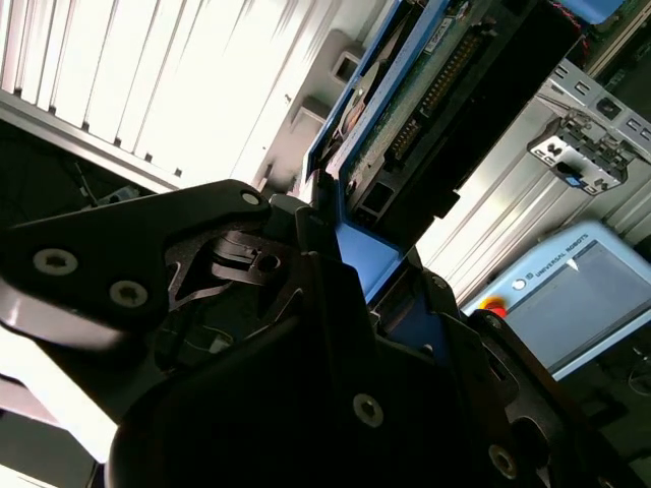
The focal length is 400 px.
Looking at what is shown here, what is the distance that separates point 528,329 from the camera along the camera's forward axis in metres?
0.592

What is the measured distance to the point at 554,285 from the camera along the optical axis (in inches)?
21.67

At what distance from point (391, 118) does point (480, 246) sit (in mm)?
467

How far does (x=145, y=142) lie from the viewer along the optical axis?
1.626 feet

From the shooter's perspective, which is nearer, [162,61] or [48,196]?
[162,61]

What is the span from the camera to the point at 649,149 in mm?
309

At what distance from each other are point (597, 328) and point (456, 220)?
284 millimetres

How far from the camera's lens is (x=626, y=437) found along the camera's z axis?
208.2 cm

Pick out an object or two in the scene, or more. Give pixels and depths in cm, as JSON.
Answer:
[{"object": "disk", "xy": [427, 92], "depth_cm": 12.2}]

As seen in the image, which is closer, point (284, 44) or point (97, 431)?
point (97, 431)

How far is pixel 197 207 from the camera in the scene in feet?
0.316

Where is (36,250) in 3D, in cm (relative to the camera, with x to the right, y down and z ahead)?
(-4.9, 0.1, 6.7)

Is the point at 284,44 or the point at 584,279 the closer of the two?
the point at 284,44

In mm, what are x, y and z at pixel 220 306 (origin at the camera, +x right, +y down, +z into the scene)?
(-428, 265, 1655)

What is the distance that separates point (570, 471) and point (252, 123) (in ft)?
1.513

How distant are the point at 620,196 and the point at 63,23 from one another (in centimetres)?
69.5

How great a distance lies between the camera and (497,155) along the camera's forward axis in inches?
19.44

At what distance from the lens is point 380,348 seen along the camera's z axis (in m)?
0.087
